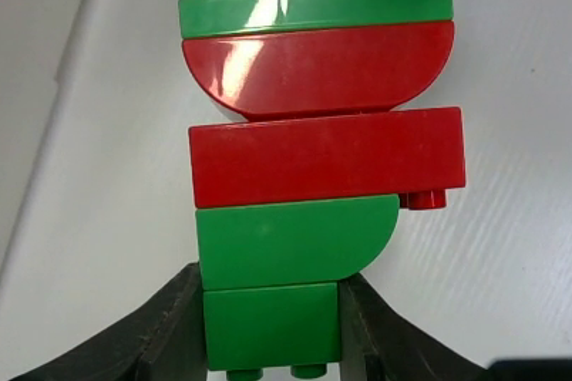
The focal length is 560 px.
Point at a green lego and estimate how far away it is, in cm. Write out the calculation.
Position in the image: (276, 324)
Edge pixels: (207, 337), (337, 329)
Size in the image = √((337 − 207)² + (337 − 329)²) = 130 px
Real size ≈ 3.0 cm
Distance from the camera = focal length × real size ÷ size in the image = 560 × 3.0 ÷ 130 = 12.9 cm
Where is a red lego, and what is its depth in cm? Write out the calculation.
Position in the image: (397, 152)
Edge pixels: (194, 176), (463, 155)
Size in the image = √((463 − 194)² + (176 − 155)²) = 270 px
Real size ≈ 6.1 cm
Distance from the camera = focal length × real size ÷ size in the image = 560 × 6.1 ÷ 270 = 12.7 cm
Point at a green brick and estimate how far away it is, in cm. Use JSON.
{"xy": [419, 0], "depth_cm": 12.6}
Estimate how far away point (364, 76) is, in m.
0.126
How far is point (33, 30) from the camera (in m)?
0.251
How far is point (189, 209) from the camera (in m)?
0.277
